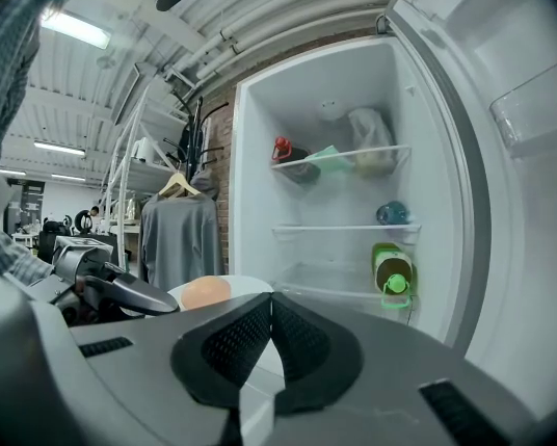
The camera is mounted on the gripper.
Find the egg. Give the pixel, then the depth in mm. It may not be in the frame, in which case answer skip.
[206, 291], 153mm
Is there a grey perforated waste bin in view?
No.
